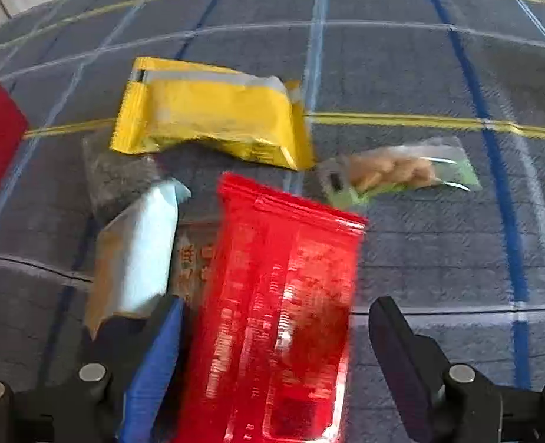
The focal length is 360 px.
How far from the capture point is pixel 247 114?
0.178 meters

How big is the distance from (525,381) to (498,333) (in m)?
0.024

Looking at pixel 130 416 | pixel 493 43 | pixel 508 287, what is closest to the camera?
pixel 130 416

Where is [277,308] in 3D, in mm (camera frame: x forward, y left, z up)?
(112, -1, -27)

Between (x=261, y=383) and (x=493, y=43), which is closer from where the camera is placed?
(x=261, y=383)

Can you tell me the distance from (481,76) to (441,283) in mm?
152

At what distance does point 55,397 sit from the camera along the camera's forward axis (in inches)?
2.63

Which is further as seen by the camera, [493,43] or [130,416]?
[493,43]

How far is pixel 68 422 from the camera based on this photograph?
5.6 cm

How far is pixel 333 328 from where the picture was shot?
11.2cm

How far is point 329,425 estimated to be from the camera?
0.323 ft

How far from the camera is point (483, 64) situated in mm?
203

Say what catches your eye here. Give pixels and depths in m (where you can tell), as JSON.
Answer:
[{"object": "red packet", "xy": [277, 328], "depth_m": 0.109}, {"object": "light blue packet", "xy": [136, 257], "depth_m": 0.120}, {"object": "dark small packet", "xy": [118, 169], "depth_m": 0.161}, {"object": "yellow packet", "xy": [212, 116], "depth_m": 0.173}, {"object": "clear nut packet", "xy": [395, 169]}]

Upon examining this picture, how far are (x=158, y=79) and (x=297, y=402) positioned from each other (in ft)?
0.561

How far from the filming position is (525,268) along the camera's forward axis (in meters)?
0.131

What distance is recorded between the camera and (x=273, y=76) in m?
0.199

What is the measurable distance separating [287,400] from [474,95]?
198 millimetres

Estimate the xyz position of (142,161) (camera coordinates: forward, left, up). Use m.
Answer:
(0.162, 0.062, 0.028)
